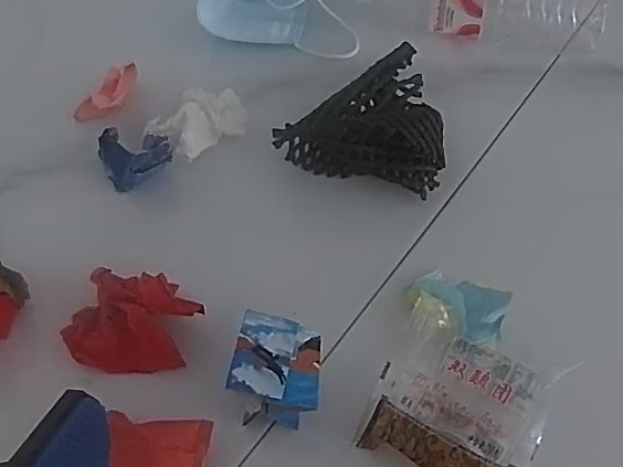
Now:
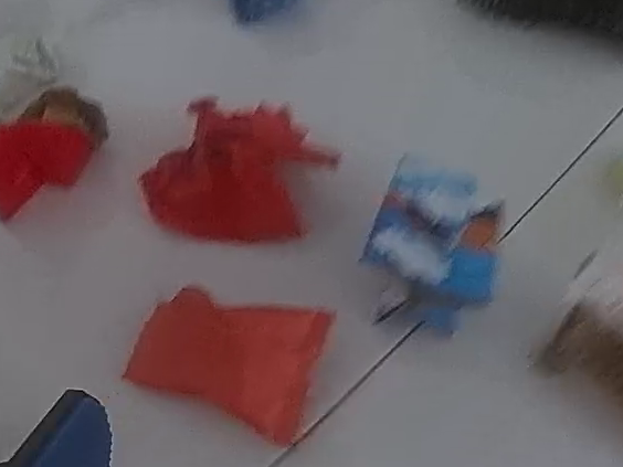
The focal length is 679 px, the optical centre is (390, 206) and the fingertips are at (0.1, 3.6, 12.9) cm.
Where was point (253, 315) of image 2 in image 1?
[156, 427]
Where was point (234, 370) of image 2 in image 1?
out of view
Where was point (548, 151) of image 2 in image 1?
[358, 283]
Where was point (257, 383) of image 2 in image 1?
out of view
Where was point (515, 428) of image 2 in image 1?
out of view
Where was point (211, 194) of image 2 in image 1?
[115, 342]
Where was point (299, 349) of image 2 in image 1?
[192, 449]
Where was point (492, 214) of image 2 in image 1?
[314, 344]
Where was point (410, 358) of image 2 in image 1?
[270, 448]
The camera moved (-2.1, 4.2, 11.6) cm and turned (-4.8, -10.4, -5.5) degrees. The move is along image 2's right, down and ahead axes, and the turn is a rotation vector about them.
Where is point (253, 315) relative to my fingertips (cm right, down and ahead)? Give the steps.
Match in image 1: (156, 427)
Lens distortion: too large to triangulate
Depth by eye ≈ 26.6 cm
Right of the camera = (x - centre x) · depth / focal length = (253 - 390) · 26.6 / 679 = -5.4 cm
Down from the camera = (y - centre y) · depth / focal length = (315 - 206) · 26.6 / 679 = 4.3 cm
Offset = (right, down, depth) - fingertips = (-5.4, 4.3, 26.6) - (0.1, 3.6, 12.9) = (-5.5, 0.7, 13.7) cm
Between the fingers? no
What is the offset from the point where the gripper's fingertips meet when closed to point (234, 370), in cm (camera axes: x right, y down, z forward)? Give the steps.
Match in image 1: out of view, so can't triangulate
Depth by eye ≈ 25.7 cm
Right of the camera ≈ -6.1 cm
Down from the camera ≈ 6.4 cm
Offset = (right, down, depth) - fingertips = (-6.1, 6.4, 25.7) - (0.1, 3.6, 12.9) = (-6.2, 2.8, 12.8) cm
Between the fingers? no
